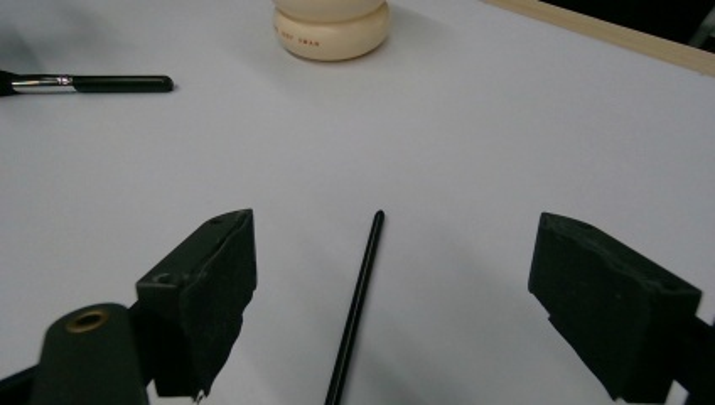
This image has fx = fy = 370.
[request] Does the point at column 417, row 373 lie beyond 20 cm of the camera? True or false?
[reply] False.
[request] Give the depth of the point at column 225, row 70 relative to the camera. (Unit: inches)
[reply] 12.1 in.
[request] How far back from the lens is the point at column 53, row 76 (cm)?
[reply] 28.6 cm.
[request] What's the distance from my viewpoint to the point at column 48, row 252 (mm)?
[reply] 195 mm.
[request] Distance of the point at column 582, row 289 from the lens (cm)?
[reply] 8.0 cm.
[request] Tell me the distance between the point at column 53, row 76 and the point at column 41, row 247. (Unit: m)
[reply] 0.167 m.
